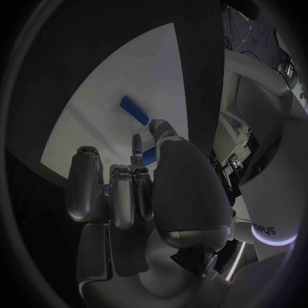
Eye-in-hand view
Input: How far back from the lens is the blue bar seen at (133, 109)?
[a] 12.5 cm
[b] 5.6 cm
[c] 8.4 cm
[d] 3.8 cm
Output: a
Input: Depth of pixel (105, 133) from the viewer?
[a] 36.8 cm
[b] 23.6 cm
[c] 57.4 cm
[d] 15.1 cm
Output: d
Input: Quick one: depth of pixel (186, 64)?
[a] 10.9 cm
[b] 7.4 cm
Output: a
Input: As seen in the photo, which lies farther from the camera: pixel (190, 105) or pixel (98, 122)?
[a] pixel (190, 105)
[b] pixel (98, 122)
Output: a
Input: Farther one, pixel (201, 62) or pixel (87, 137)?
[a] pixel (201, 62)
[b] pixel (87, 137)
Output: b
